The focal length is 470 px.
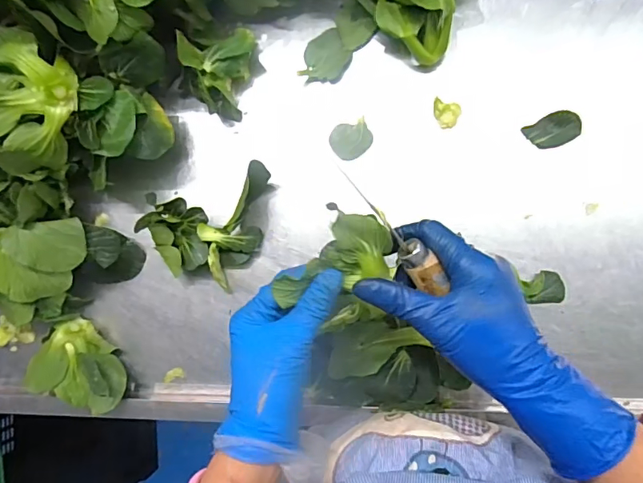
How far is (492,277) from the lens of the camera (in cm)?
27.7

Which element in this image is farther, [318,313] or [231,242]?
[231,242]

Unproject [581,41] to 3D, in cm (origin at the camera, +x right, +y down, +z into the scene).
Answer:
(23.1, -17.7, 41.9)

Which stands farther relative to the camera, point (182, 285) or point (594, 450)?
point (182, 285)

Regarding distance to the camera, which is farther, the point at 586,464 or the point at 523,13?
the point at 523,13

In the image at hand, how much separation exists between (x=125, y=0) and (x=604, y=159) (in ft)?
1.39

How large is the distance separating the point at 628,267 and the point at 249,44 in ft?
1.28

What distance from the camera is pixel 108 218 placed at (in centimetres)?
48.3

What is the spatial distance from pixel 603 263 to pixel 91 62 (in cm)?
48.3

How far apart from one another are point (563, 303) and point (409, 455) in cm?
20.0

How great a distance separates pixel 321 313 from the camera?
297 mm

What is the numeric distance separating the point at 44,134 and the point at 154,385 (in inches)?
9.93

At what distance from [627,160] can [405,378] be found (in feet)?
0.89

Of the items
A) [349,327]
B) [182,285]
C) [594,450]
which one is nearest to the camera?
[594,450]

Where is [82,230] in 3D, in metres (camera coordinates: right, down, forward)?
(-0.216, -0.010, 0.426)

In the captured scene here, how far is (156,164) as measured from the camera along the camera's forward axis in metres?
0.48

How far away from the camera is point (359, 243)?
300mm

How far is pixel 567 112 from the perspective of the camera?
1.378ft

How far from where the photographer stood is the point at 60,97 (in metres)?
0.39

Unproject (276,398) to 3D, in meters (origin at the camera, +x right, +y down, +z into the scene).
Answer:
(-0.027, 0.094, 0.283)

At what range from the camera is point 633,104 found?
41.1 centimetres

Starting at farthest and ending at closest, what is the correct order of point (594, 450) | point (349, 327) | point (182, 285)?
point (182, 285) → point (349, 327) → point (594, 450)

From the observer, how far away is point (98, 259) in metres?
0.44
